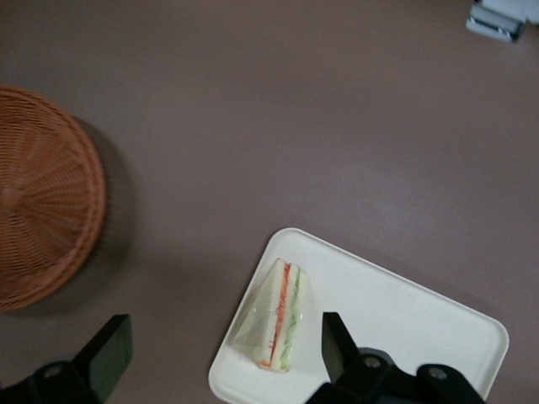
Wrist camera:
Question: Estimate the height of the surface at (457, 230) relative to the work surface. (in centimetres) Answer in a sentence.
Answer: It's 0.0 centimetres up.

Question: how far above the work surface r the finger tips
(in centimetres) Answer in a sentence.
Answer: The tips are 31.2 centimetres up.

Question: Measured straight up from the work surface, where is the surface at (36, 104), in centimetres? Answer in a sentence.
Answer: Its height is 5.4 centimetres.

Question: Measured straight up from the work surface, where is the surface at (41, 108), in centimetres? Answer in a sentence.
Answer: It's 5.2 centimetres up.

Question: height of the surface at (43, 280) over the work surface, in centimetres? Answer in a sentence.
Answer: Its height is 3.5 centimetres.

